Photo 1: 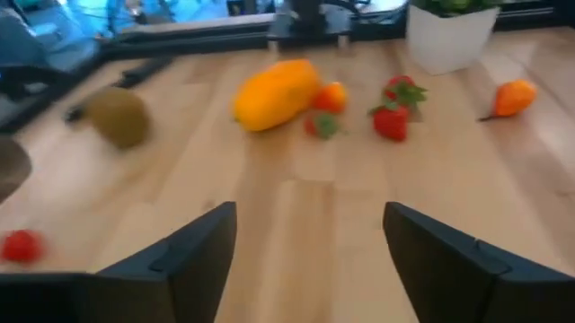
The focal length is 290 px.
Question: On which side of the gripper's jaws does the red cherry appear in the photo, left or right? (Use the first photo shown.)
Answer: left

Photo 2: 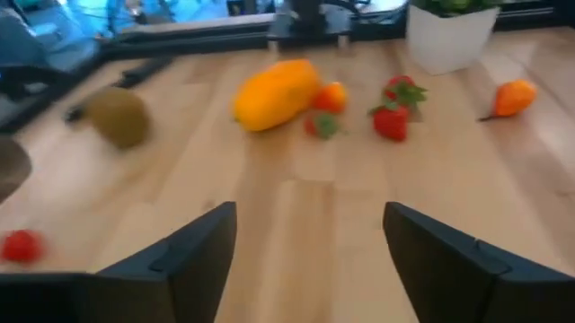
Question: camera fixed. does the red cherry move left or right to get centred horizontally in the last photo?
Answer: right

